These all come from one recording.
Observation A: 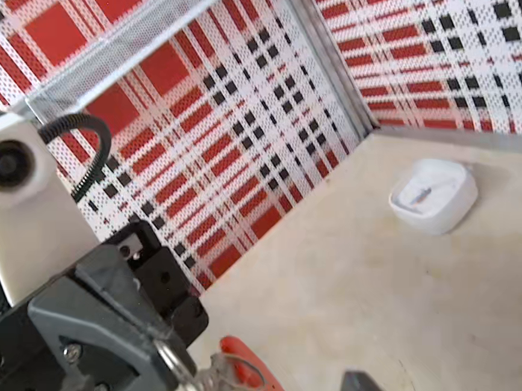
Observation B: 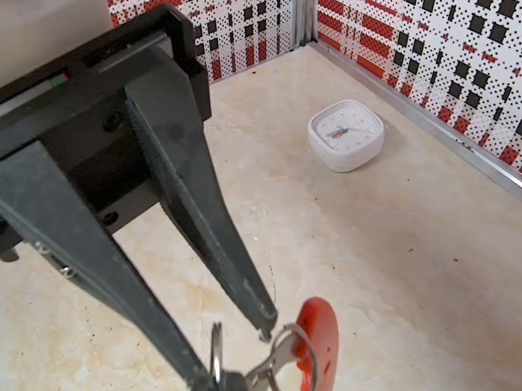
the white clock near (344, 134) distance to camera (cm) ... 57
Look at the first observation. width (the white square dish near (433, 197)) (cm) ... 9
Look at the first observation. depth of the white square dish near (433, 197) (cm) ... 53
